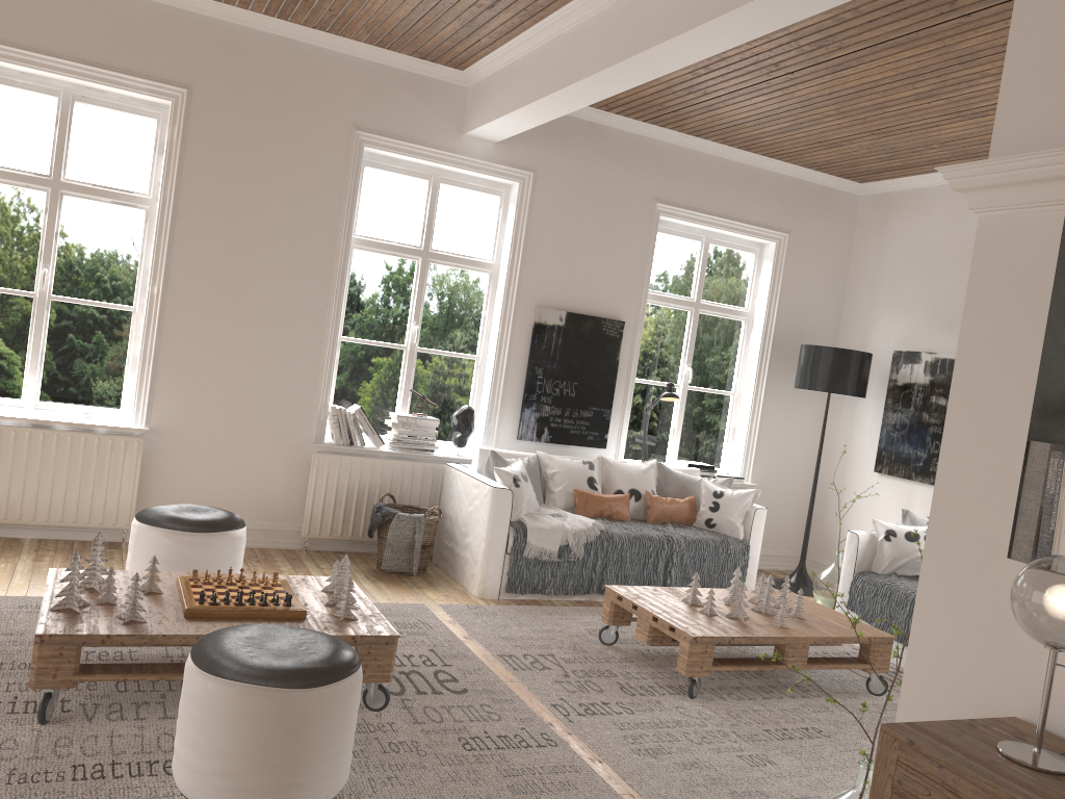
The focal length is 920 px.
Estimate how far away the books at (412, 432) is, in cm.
601.8
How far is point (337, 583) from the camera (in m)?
3.61
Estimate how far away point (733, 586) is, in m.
4.57
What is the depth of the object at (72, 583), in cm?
315.9
